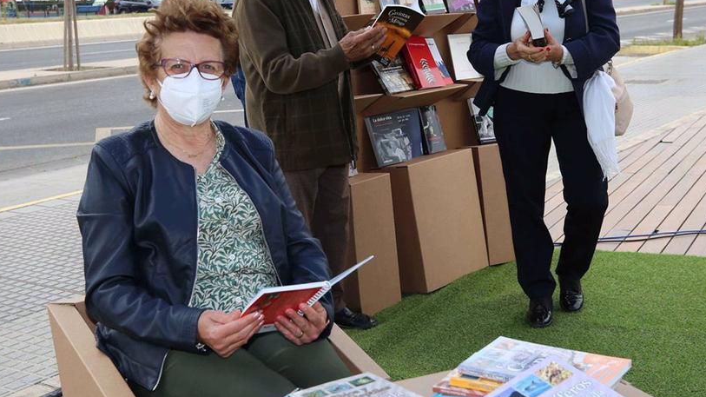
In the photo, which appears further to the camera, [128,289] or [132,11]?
[132,11]

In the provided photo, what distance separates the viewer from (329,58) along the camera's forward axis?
3.73m

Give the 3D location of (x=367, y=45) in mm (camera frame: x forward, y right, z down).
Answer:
(3677, 60, -617)

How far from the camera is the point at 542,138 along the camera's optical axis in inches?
165

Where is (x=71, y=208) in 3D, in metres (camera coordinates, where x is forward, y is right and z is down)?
(7.37, -2.27, 0.08)

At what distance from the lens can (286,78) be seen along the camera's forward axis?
374 centimetres

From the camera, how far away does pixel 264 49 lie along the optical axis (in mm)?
3754

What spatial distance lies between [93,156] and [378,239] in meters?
2.31

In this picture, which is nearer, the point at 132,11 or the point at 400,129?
the point at 400,129

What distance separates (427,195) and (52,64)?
57.9 feet

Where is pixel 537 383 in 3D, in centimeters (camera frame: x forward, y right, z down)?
(211, 42, 42)

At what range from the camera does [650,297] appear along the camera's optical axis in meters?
4.68

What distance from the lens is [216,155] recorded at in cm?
271

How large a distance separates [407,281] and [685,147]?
4.69 metres

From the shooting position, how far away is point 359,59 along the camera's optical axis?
3.79 metres

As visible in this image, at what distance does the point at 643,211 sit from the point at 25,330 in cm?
408

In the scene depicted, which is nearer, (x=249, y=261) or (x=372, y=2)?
(x=249, y=261)

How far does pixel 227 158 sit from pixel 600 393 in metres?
1.26

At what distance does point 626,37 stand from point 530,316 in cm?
2156

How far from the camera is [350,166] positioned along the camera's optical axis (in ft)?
15.2

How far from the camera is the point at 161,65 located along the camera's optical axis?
8.79 ft

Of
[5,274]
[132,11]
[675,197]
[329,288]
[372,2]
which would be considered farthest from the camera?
[132,11]

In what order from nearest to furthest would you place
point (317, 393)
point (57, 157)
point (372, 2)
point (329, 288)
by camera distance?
1. point (317, 393)
2. point (329, 288)
3. point (372, 2)
4. point (57, 157)
